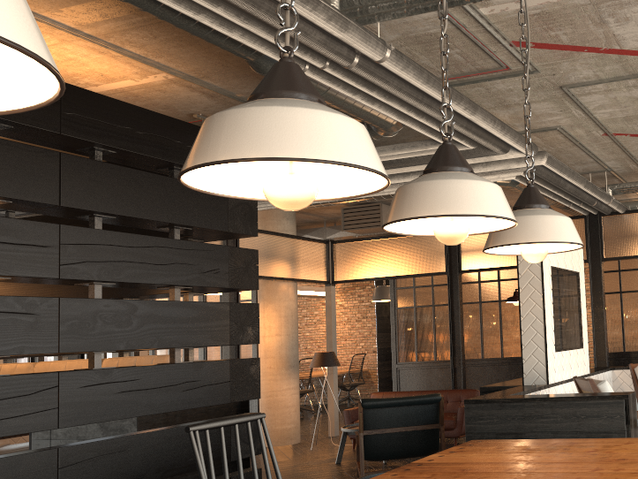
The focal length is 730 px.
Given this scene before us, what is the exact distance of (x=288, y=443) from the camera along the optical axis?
10.1 m

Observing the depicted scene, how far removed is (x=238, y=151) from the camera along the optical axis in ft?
4.22

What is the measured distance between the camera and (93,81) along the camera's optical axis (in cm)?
572

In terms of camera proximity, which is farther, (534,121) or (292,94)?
(534,121)

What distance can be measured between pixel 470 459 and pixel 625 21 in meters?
2.84

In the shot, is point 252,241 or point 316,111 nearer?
point 316,111

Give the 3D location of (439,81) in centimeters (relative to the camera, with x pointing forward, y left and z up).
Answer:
(438, -69, 93)

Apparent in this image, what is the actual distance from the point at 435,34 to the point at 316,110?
3.44 m

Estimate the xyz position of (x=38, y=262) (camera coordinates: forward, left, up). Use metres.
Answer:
(4.41, 1.35, -0.12)

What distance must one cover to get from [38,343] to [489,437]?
2.66m

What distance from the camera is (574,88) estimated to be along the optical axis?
5337mm

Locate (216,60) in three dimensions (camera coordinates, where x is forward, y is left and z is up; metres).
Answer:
(5.19, 0.61, 1.13)

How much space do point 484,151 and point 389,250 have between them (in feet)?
15.5

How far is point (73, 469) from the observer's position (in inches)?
174

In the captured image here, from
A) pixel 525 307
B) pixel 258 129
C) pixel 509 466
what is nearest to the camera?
pixel 258 129

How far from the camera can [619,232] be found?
28.0ft

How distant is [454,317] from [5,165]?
6.43m

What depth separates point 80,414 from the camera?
4.49 m

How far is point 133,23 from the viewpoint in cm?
470

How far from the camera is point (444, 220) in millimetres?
1941

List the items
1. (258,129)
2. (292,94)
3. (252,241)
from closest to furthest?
1. (258,129)
2. (292,94)
3. (252,241)

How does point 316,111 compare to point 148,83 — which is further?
point 148,83

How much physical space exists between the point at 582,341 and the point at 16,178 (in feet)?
15.7
